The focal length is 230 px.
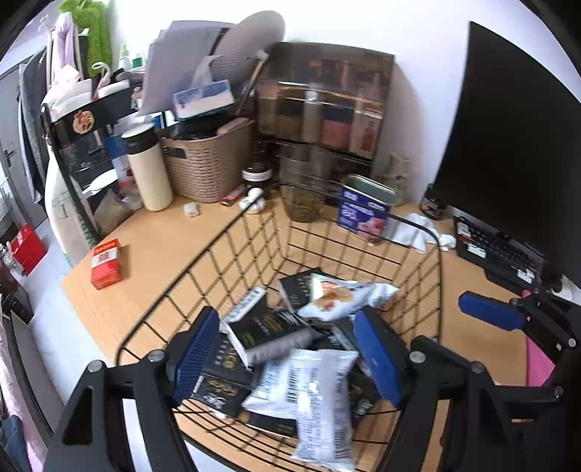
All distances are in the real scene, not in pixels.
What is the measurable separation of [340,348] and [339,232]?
0.237 metres

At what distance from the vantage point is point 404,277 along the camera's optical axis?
329 mm

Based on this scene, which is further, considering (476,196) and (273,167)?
(273,167)

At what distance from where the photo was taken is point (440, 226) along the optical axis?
17.44 inches

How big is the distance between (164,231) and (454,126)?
524 millimetres

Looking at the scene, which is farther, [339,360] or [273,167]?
[273,167]

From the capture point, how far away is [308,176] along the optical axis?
1.173 feet

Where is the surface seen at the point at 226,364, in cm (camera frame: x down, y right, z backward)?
(11.4, -5.6, -17.5)

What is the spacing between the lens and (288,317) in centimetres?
20.3

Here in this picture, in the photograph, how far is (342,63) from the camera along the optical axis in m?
0.333

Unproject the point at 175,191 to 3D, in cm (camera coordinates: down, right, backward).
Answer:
(-10.2, -25.3, -45.7)

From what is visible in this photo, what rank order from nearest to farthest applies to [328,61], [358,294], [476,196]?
[358,294] → [476,196] → [328,61]

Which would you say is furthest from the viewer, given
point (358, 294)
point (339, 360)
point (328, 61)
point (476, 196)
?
point (328, 61)

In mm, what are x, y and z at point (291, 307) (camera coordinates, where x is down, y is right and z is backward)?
(85, 1, -261)

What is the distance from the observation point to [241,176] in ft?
1.538

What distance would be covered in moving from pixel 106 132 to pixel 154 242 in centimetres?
42.8

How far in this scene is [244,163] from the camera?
0.438 metres

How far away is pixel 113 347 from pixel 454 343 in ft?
1.562

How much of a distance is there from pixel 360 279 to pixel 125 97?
0.539 m

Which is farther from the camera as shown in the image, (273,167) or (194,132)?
(273,167)

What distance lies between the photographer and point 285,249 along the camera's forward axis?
1.187 feet

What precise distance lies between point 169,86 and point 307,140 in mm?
270

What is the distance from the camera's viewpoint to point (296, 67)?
0.353 meters
